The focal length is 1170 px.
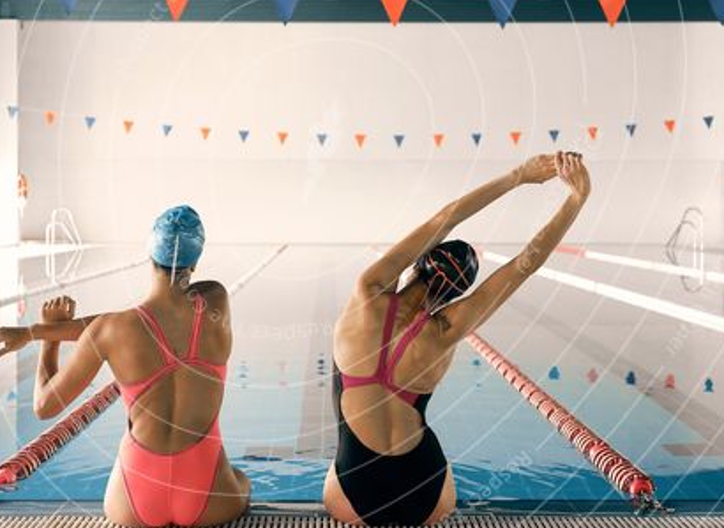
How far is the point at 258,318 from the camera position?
11.7 metres

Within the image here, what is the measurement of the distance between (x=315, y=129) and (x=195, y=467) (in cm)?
2335

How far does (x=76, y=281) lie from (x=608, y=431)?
10450 millimetres

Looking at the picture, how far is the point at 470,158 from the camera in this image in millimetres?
26933

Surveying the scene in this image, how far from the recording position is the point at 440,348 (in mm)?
3462

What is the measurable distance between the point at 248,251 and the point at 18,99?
689 centimetres

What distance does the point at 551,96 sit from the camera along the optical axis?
26.6 m

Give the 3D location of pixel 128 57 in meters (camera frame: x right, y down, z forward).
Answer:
(-5.33, -4.70, 26.19)

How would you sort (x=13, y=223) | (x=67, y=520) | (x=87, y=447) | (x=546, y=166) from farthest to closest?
(x=13, y=223)
(x=87, y=447)
(x=67, y=520)
(x=546, y=166)

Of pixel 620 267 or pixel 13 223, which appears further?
pixel 13 223

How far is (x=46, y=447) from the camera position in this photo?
572 cm

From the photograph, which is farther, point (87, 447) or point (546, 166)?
point (87, 447)

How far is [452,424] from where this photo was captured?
6848 mm

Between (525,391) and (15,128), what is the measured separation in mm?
19766

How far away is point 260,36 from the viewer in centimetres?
2627

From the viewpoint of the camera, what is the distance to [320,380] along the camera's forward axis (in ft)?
26.5

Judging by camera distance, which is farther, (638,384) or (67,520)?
(638,384)

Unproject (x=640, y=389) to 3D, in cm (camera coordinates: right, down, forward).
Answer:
(181, 81, 773)

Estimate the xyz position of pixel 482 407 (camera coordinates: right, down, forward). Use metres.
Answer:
(0.75, 0.88, 7.33)

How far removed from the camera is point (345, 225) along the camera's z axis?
2721cm

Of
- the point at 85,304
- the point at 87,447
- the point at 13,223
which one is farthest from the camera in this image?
the point at 13,223

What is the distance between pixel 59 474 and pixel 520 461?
2220 mm

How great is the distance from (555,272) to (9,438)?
45.5 feet
